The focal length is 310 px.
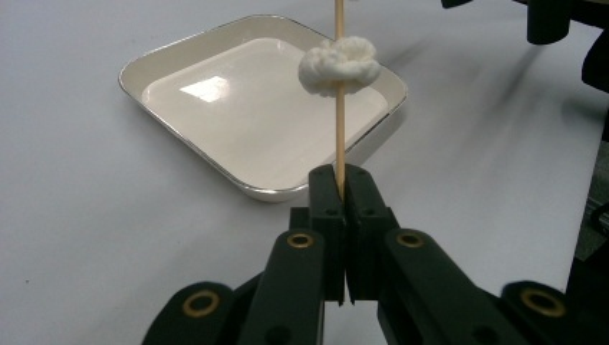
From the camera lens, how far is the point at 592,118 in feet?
0.83

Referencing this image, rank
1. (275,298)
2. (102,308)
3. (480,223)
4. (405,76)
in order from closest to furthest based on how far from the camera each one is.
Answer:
(275,298)
(102,308)
(480,223)
(405,76)

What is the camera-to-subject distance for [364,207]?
78mm

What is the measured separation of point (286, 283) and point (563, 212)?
204 mm

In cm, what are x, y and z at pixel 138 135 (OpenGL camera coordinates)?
(-9.9, 2.2, -18.5)

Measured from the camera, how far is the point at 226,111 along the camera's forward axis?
0.673 ft

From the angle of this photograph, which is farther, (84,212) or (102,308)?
(84,212)

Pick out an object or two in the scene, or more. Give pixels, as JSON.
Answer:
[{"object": "thin wooden skewer", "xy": [338, 122]}]

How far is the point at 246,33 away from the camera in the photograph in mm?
261

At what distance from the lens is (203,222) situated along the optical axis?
0.15 meters

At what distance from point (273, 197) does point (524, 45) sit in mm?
343

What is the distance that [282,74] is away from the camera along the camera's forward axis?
0.24 metres

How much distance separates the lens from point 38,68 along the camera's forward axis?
0.21m

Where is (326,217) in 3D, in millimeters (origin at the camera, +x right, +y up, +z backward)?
(5, -11, -77)

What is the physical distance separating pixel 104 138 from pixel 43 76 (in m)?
0.08

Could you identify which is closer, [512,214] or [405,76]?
[512,214]

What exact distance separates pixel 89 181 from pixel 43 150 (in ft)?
0.12

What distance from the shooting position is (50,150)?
0.17 meters
